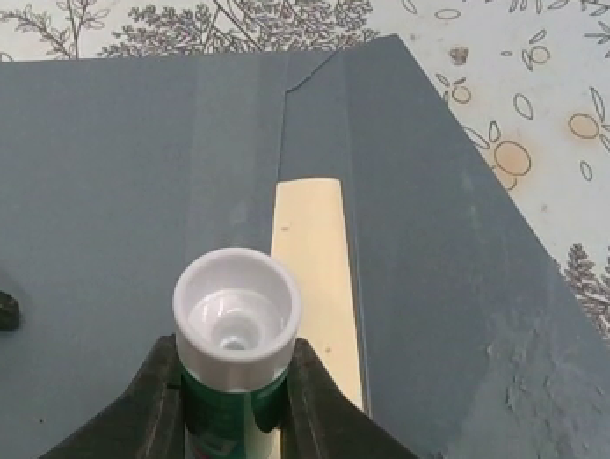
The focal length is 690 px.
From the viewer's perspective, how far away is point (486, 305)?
166 mm

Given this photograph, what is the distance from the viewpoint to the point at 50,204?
189 mm

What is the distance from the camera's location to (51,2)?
21.8 centimetres

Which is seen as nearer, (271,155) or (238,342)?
(238,342)

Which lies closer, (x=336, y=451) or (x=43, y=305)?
(x=336, y=451)

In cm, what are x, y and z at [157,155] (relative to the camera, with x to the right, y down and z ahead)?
(-4.2, -2.1, 19.6)

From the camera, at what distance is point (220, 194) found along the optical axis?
0.628 ft

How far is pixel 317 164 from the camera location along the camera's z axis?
0.643 feet

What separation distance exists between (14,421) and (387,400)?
9.2 centimetres

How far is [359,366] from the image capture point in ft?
0.567

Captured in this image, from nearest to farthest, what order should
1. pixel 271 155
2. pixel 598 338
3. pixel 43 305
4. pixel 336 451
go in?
1. pixel 336 451
2. pixel 598 338
3. pixel 43 305
4. pixel 271 155

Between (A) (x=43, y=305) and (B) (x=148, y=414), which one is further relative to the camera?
(A) (x=43, y=305)

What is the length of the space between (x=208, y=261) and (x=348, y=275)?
8.1cm

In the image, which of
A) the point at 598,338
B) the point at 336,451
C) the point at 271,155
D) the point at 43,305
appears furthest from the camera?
the point at 271,155

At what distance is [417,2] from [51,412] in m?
0.162

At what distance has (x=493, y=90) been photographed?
210 mm

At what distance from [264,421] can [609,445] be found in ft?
0.245

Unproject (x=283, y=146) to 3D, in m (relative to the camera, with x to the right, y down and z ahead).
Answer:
(-0.006, -0.023, 0.198)

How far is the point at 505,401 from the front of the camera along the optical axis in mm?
156

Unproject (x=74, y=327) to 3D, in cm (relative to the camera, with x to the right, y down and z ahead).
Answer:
(-6.0, 2.6, 17.4)

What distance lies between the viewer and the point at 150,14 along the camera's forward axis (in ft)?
0.713

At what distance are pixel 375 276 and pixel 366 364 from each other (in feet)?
0.077

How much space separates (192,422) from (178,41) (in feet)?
0.427
